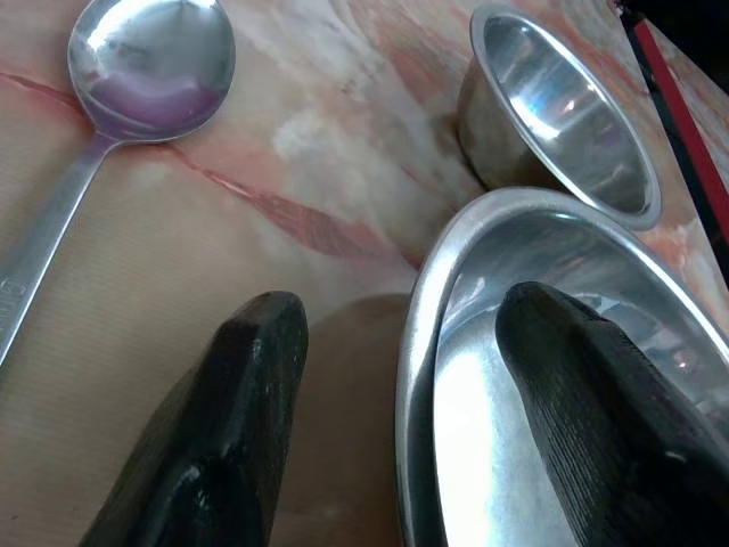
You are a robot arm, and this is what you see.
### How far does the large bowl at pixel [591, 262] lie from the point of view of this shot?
0.161 metres

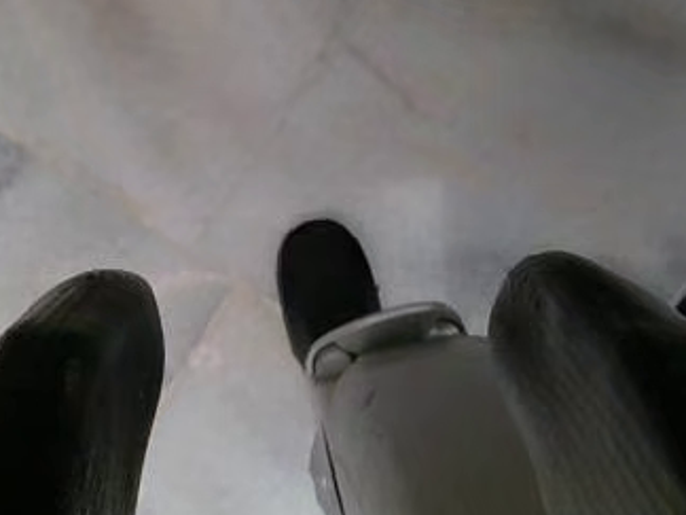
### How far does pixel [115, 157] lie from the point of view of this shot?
0.641 metres

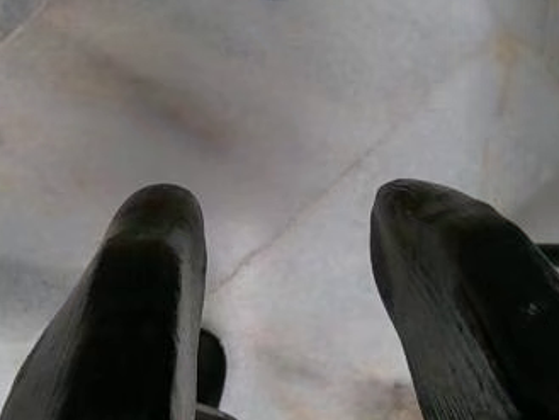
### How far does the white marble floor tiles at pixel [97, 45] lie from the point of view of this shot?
0.656 metres

